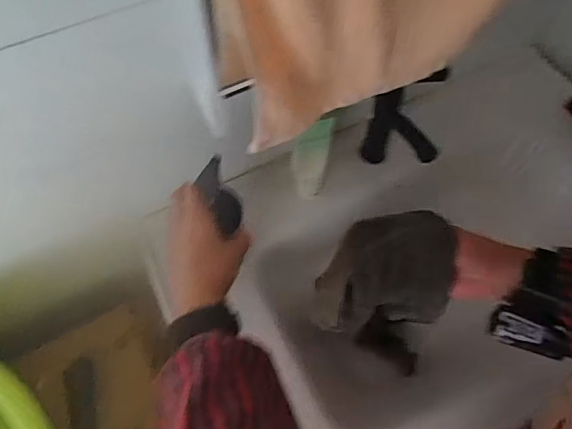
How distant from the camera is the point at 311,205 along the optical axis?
763mm

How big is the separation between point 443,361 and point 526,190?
31.6 centimetres

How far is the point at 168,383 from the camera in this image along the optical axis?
0.375 metres

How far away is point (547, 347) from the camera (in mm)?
471

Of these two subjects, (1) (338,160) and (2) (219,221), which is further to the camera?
(1) (338,160)

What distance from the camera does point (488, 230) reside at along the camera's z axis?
77.0 cm

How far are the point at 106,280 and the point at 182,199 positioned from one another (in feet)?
1.126

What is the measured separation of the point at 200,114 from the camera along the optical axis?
1.741 feet

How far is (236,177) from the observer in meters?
0.719

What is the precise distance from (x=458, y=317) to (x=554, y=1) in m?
0.538

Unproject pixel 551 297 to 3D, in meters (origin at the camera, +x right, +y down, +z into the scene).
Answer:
(0.250, 0.075, 0.454)

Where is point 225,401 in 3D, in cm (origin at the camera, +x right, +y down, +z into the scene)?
(-4.6, 13.6, 34.9)

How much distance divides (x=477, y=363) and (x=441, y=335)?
0.055 metres

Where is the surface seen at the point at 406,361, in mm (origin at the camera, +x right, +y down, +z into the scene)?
(170, 206, 688)

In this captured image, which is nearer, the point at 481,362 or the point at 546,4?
the point at 481,362

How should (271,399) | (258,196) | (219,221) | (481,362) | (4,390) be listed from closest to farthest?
(271,399) → (219,221) → (4,390) → (481,362) → (258,196)

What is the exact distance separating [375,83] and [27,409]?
0.543 meters

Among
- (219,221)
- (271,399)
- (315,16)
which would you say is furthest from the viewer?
(219,221)

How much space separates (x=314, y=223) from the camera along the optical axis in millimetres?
770

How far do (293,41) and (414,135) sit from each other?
1.069ft

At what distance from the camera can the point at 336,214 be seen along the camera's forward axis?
2.549ft

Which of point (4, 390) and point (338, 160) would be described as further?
point (338, 160)

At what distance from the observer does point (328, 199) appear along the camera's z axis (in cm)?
77.0
